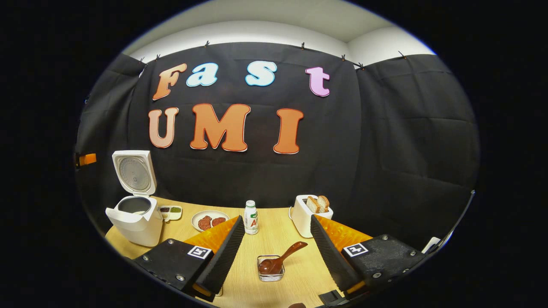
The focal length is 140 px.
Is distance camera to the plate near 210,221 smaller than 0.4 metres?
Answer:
No.
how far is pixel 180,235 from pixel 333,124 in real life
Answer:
1.113 metres.
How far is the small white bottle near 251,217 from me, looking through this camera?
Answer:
0.485 metres.
